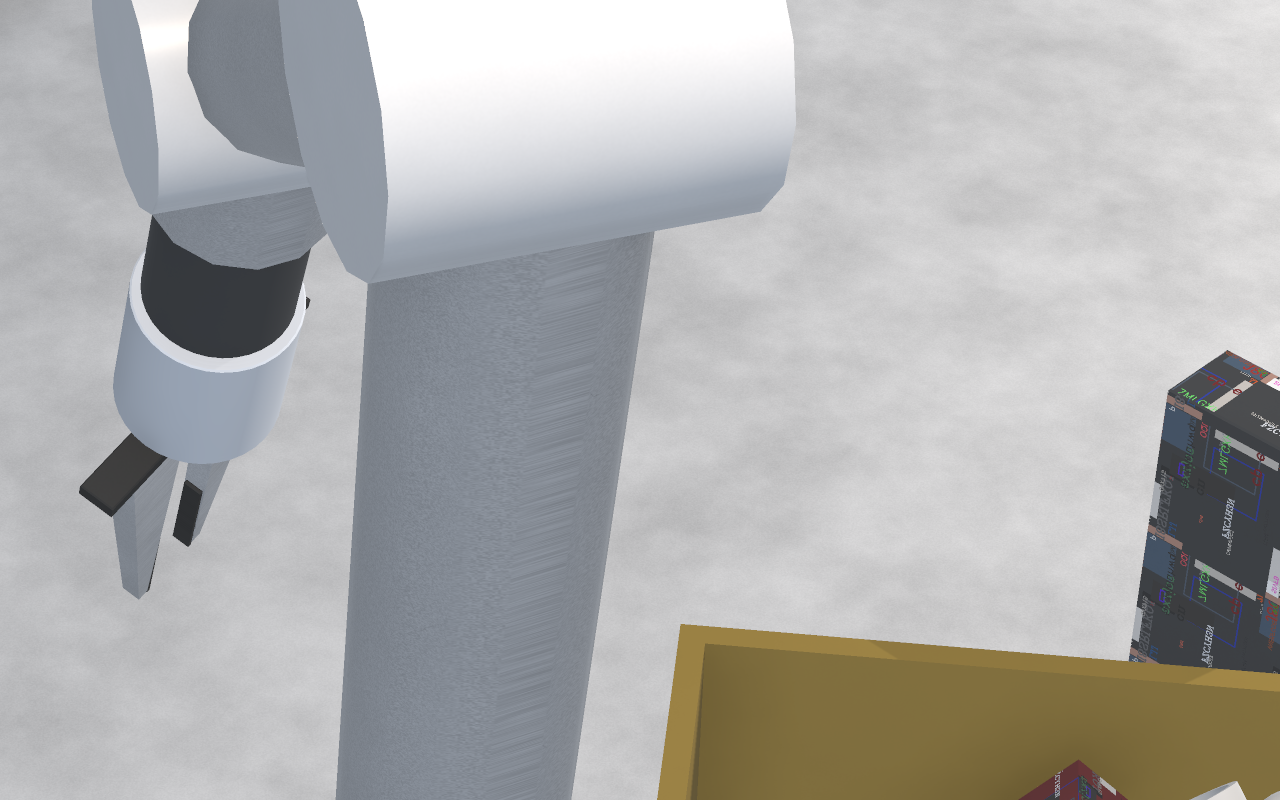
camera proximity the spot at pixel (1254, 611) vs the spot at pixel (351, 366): the spot at pixel (1254, 611)
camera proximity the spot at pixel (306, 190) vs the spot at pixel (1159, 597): the spot at pixel (306, 190)
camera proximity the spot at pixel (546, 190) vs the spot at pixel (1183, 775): the spot at pixel (546, 190)
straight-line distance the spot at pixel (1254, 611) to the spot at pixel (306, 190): 0.51 m
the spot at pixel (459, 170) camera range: 0.69 m
